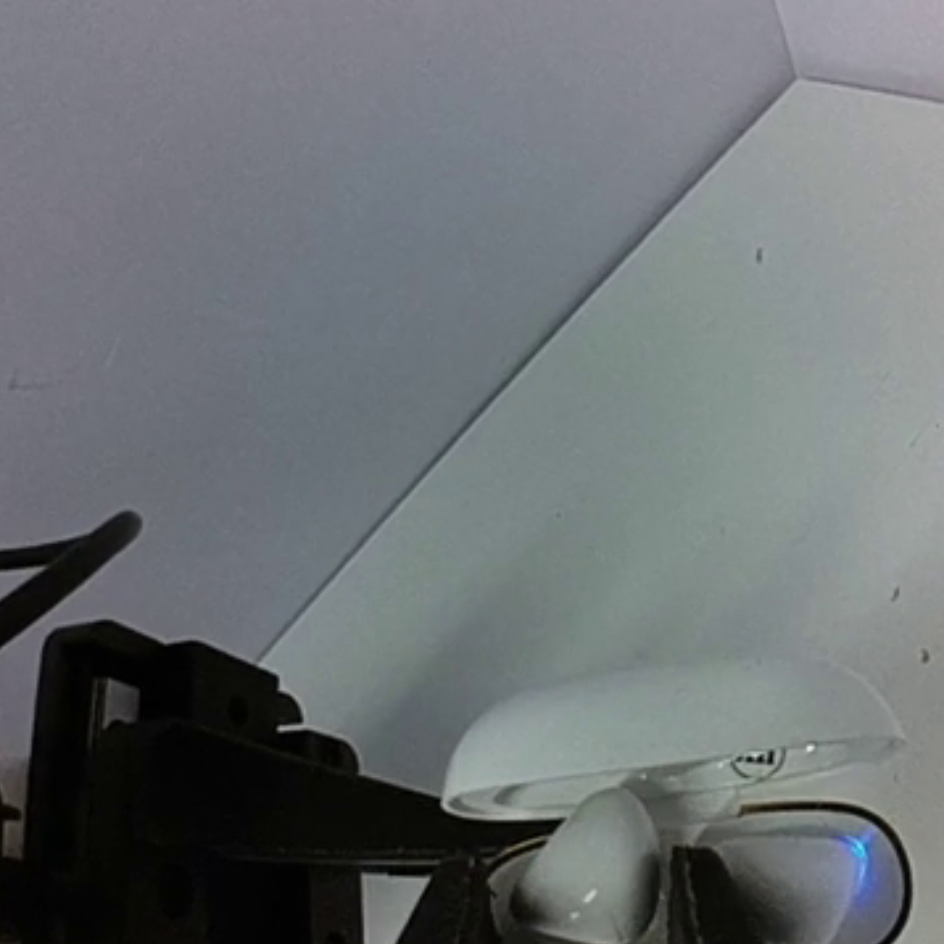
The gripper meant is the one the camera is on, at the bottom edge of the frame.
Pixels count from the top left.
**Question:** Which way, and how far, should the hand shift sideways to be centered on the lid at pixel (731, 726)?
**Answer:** Right: 1.6 cm.

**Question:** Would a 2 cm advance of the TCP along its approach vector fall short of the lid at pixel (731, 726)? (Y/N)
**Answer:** N.

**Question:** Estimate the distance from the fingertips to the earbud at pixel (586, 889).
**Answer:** 0.3 cm.

